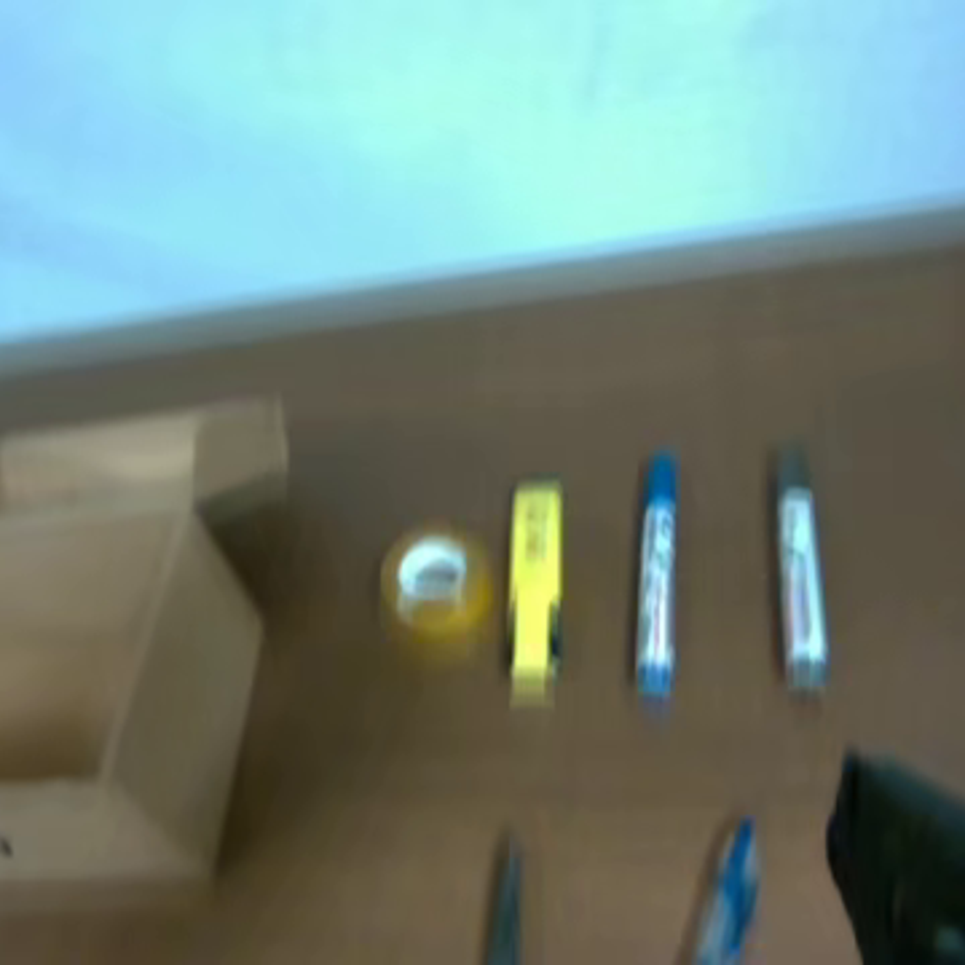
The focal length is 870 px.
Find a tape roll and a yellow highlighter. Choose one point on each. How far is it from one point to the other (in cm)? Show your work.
Tape roll: pixel (438, 580), depth ≈ 45.3 cm
Yellow highlighter: pixel (534, 580), depth ≈ 43.6 cm
Difference across the image ≈ 4.8 cm
Depth difference = 45.3 − 43.6 = 1.7 cm
Straight-line distance = √(difference across the image² + depth difference²) = √(4.8² + 1.7²) = 5.1 cm
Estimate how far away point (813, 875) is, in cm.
32.8
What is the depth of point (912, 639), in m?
0.384
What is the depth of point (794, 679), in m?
0.383
